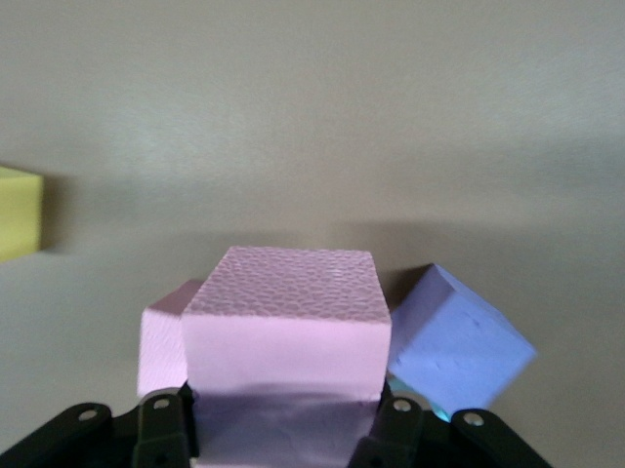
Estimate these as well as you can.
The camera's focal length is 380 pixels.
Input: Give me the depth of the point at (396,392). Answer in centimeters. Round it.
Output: 25 cm.
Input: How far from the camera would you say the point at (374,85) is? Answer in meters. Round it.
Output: 0.24 m.
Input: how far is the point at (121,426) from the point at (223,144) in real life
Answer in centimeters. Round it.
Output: 20 cm.
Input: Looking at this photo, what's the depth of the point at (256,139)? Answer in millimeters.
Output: 261 mm.
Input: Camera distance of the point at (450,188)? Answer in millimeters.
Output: 251 mm.
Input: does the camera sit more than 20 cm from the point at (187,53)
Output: Yes.
